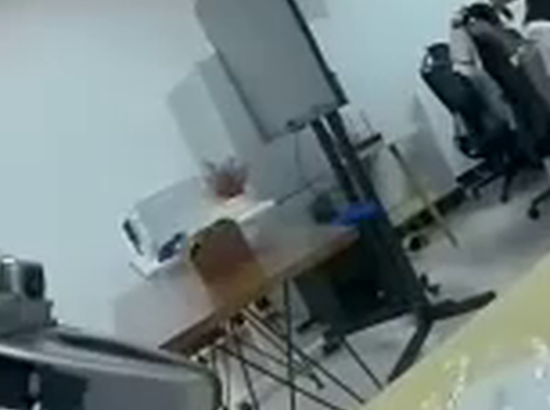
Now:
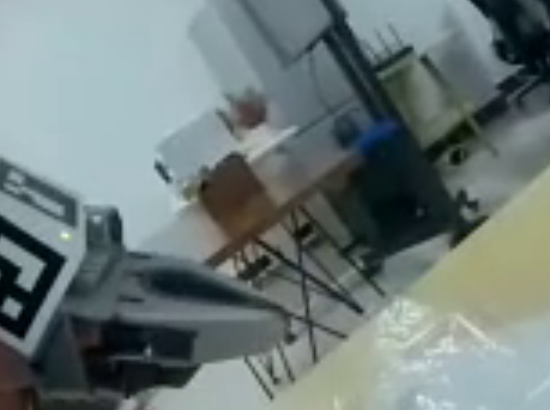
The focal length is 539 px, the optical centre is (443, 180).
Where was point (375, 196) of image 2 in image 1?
[341, 276]
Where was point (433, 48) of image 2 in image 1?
[401, 138]
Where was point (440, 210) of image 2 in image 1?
[403, 293]
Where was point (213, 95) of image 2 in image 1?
[190, 162]
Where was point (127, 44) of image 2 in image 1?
[107, 102]
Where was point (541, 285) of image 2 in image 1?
out of view
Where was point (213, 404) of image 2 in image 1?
out of view
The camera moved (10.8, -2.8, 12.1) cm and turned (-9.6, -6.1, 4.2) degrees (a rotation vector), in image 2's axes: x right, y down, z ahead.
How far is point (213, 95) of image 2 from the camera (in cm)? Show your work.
Same point in image 1: (190, 162)
Lens distortion: too large to triangulate
Depth by eye ≈ 278.7 cm
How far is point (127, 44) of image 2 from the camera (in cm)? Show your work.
Same point in image 1: (107, 102)
Lens distortion: too large to triangulate
Depth by eye ≈ 256.7 cm
